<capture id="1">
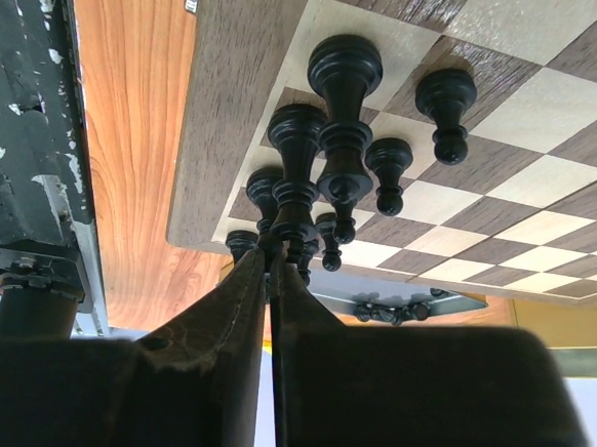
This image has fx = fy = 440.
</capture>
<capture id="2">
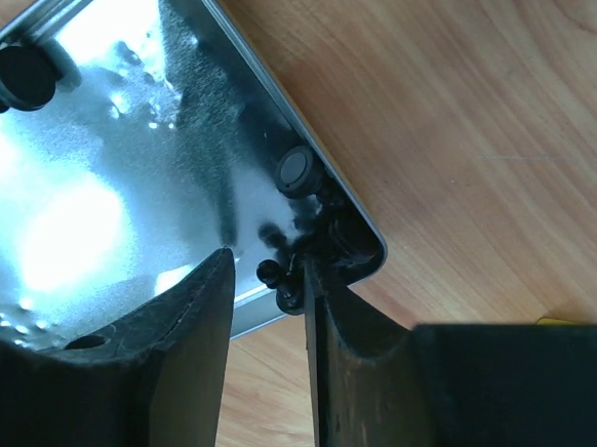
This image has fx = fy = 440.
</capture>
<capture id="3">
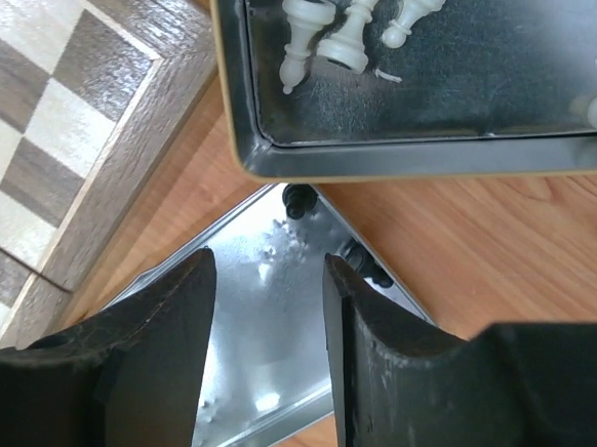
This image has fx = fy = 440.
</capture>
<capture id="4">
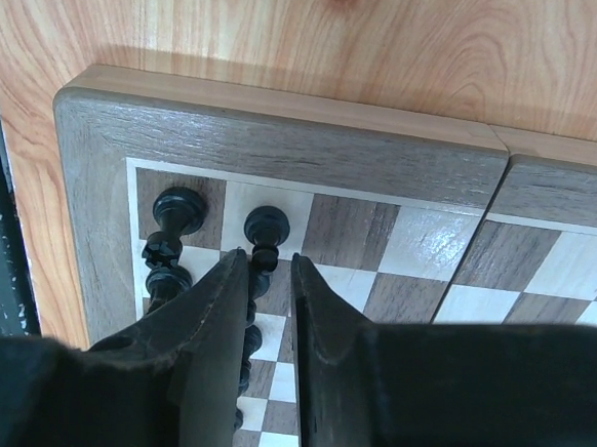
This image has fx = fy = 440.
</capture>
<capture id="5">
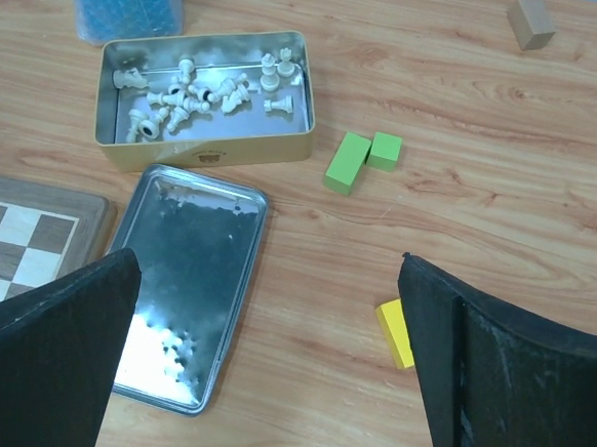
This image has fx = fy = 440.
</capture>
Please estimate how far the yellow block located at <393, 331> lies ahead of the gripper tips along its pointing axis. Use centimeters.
6.3 centimetres.
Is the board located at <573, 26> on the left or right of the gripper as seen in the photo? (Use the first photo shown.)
Right.
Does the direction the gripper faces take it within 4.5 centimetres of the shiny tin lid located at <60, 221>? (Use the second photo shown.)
No.
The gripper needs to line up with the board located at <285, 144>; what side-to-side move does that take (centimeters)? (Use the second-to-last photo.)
0.6 centimetres right.
